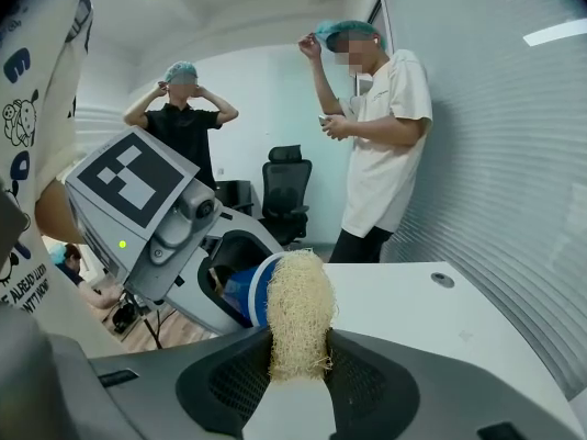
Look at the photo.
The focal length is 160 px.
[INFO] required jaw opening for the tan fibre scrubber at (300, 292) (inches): 1.7
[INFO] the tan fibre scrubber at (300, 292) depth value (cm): 10.2
